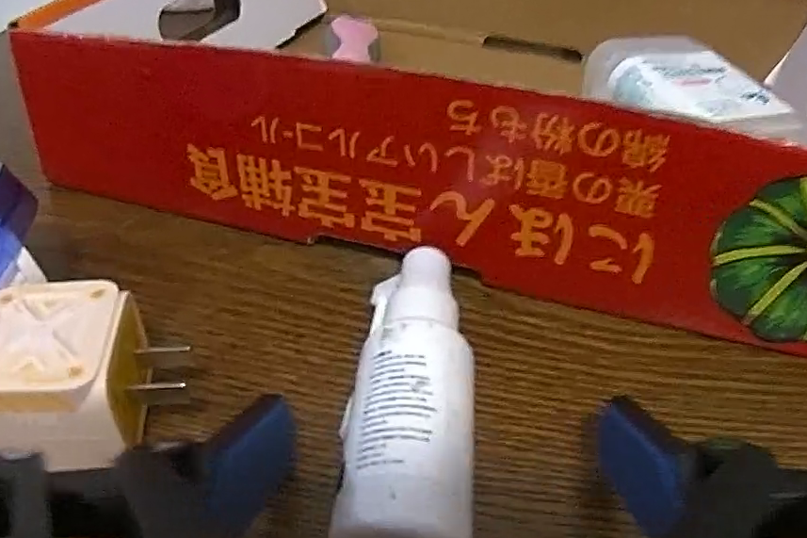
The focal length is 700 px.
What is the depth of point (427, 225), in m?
0.206
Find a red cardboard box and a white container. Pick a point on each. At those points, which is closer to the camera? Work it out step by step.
Red cardboard box: pixel (469, 147), depth ≈ 18.6 cm
White container: pixel (400, 521), depth ≈ 12.0 cm
Depths: 12.0 < 18.6
Closer: white container
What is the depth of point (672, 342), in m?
0.198
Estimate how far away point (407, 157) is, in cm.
19.4
